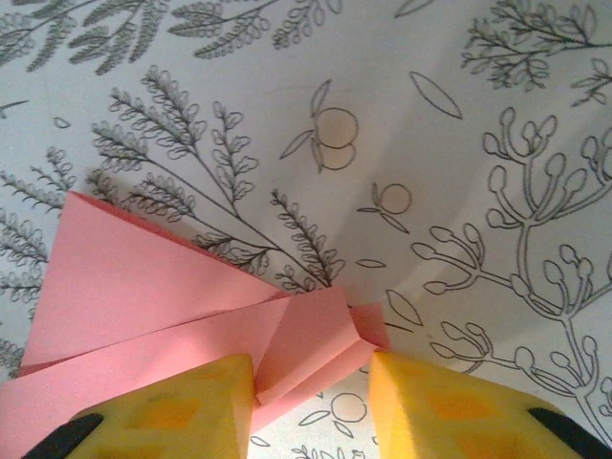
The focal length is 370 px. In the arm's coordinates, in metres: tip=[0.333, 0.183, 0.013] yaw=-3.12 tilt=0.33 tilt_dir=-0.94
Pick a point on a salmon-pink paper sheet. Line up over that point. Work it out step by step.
Salmon-pink paper sheet: at (307, 341)
Spot straight below the gripper: (313, 371)
Gap right in the image ≈ -0.001 m
Gap up in the image ≈ 0.009 m
Image right, in the arm's axes = (cos(yaw), sin(yaw)) = (cos(-3.12), sin(-3.12)) = (-1.000, -0.022)
Image up, in the arm's axes = (-sin(yaw), cos(yaw)) = (0.022, -1.000)
Move = gap right · image right + gap up · image up = -0.001 · (-1.000, -0.022) + 0.009 · (0.022, -1.000) = (0.001, -0.009) m
Goal = tip + move = (0.333, 0.183) + (0.001, -0.009) = (0.334, 0.174) m
Length of the move = √(0.001² + (-0.009)²) = 0.009 m
Already lined up (within 0.02 m)? 0.009 < 0.02, so yes
